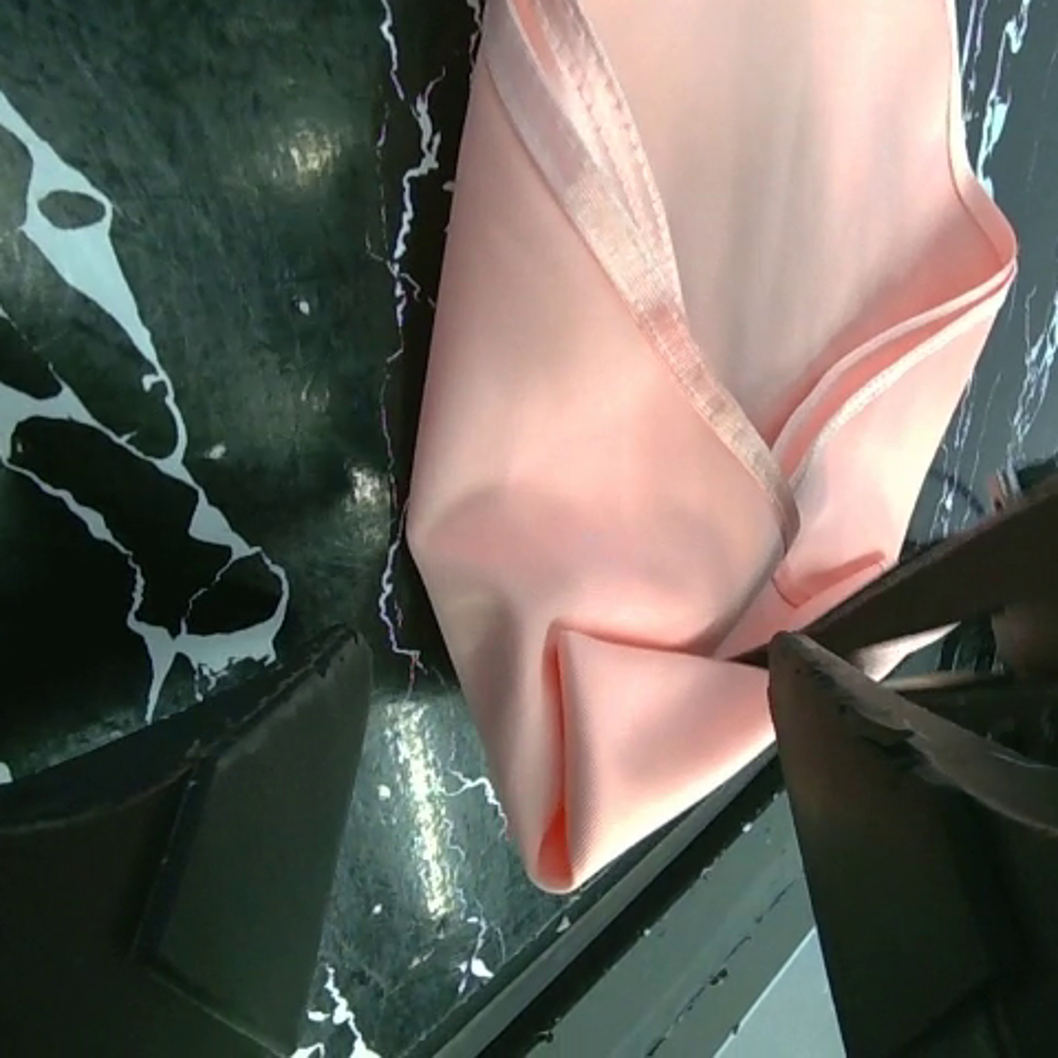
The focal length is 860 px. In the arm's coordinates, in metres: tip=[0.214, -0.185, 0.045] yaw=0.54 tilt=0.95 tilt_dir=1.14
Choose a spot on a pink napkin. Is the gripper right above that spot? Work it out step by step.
Pink napkin: pixel (730, 252)
Spot straight below the gripper: (483, 607)
Offset right in the picture ≈ 0.094 m
Offset up in the picture ≈ 0.059 m
Picture right, in the arm's axes = (cos(yaw), sin(yaw)) = (cos(0.54), sin(0.54)) = (0.858, 0.514)
Picture up, in the arm's axes = (-sin(yaw), cos(yaw)) = (-0.514, 0.858)
Move = offset right × picture right + offset up × picture up = 0.094 × (0.858, 0.514) + 0.059 × (-0.514, 0.858) = (0.050, 0.099) m
New position = tip + move = (0.214, -0.185) + (0.050, 0.099) = (0.264, -0.086) m
Distance to move = √(0.050² + 0.099²) = 0.111 m
Lined up (within 0.02 m)? 0.111 ≥ 0.02, so no
